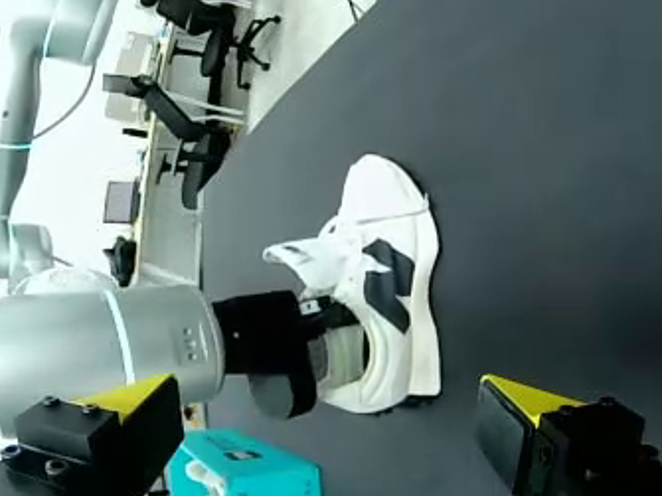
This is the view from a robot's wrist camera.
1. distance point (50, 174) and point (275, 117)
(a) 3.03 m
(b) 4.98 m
a
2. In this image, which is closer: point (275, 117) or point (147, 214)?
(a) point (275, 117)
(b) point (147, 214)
a
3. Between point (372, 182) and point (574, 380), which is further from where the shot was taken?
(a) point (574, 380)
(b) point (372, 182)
b
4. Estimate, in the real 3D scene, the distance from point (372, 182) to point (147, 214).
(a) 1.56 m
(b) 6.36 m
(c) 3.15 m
c
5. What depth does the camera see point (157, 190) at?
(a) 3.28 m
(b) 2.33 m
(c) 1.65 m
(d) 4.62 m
a
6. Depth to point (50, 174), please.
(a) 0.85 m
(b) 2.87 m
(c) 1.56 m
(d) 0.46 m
b
